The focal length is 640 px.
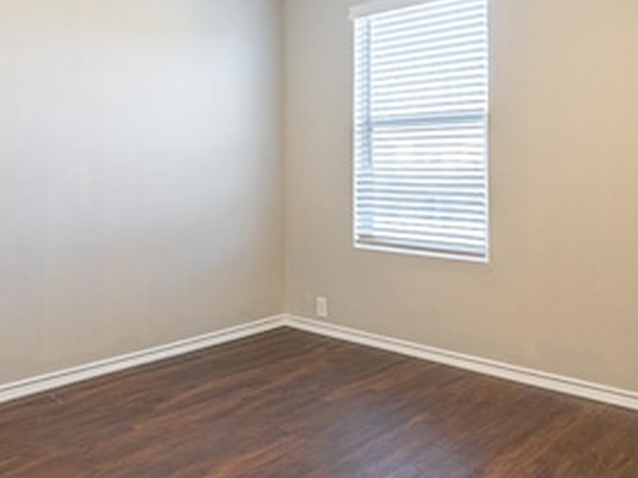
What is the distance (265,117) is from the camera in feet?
14.8

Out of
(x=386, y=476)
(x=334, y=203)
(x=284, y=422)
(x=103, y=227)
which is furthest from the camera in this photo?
(x=334, y=203)

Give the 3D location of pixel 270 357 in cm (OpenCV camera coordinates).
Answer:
(-30, 70, 404)

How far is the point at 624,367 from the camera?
3.27 m

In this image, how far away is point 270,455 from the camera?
276 cm

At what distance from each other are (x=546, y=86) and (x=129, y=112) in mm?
2361

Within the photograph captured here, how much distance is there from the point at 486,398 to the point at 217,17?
2.83 meters

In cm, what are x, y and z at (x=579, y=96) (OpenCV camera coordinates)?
(133, -75, 324)

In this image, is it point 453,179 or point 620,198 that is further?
point 453,179

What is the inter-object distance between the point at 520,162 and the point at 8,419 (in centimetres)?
287

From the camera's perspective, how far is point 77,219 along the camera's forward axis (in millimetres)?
3533

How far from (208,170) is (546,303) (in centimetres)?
220

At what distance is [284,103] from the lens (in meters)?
4.62

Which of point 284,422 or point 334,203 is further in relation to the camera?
point 334,203

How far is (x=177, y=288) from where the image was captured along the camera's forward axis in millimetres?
4080

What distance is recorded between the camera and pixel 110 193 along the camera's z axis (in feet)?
12.0

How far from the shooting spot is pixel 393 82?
4.04 meters

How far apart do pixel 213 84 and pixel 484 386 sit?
2.47 m

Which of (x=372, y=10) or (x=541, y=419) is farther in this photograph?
(x=372, y=10)

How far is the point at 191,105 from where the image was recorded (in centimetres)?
403

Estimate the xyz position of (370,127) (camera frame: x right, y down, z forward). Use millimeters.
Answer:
(338, -762, 4199)

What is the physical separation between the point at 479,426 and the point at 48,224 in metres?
2.39

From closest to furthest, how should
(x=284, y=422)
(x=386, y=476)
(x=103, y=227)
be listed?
(x=386, y=476) < (x=284, y=422) < (x=103, y=227)
